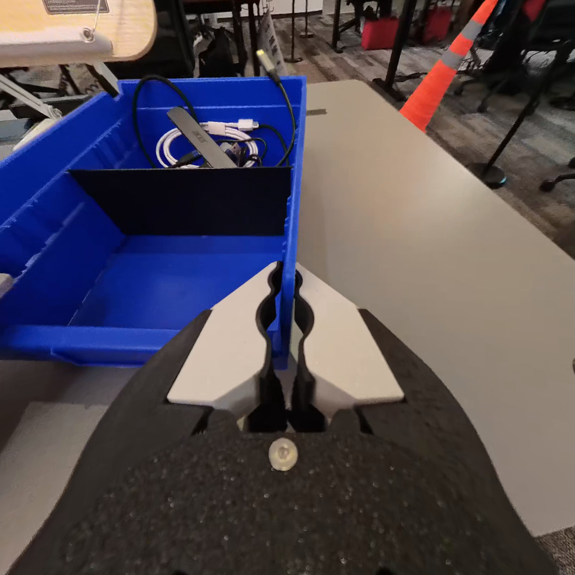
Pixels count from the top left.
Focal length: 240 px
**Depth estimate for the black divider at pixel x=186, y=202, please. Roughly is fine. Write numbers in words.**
Twenty-three centimetres

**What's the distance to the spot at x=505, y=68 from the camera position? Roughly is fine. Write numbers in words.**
Two hundred twelve centimetres

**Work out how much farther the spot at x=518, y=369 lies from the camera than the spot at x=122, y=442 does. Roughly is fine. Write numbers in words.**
Thirteen centimetres

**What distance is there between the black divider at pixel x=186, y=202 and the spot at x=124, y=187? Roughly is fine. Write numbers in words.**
Five centimetres

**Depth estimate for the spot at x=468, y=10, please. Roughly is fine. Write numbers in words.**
Three hundred fifty-one centimetres

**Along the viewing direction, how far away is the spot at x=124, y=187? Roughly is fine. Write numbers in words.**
Twenty-two centimetres

